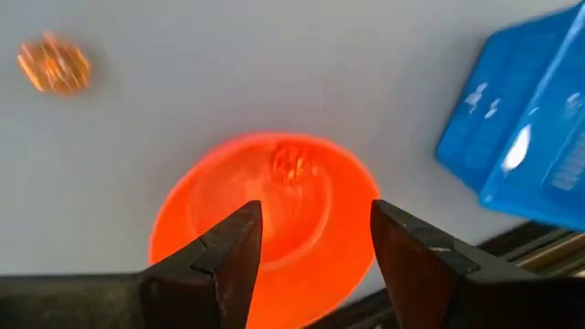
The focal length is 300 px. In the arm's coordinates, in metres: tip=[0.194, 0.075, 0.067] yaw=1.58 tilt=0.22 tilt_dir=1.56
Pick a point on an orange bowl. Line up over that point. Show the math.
Orange bowl: pixel (291, 170)
Where the gripper would land: (281, 156)
Offset right in the image ≈ 0.006 m
Offset up in the image ≈ -0.010 m
Image right, in the arm's axes = (cos(yaw), sin(yaw)) = (cos(1.58), sin(1.58)) = (-0.009, 1.000)
Image up, in the arm's axes = (-sin(yaw), cos(yaw)) = (-1.000, -0.009)
Move = offset right × image right + offset up × image up = 0.006 × (-0.009, 1.000) + (-0.010) × (-1.000, -0.009) = (0.010, 0.006) m
Target = tip + move = (0.194, 0.075) + (0.010, 0.006) = (0.204, 0.081) m
Length of the move = √(0.010² + 0.006²) = 0.012 m
Lined up before moving (within 0.02 m)? 0.012 < 0.02, so yes
